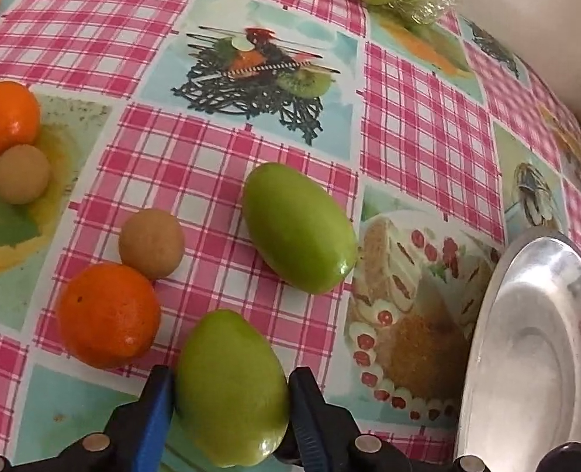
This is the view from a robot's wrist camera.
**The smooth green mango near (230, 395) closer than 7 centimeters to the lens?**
No

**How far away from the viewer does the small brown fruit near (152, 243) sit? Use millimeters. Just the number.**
120

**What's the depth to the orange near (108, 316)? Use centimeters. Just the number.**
10

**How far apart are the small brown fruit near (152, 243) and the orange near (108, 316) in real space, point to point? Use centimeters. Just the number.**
3

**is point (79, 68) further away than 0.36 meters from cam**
No

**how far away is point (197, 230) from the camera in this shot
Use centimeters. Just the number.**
15

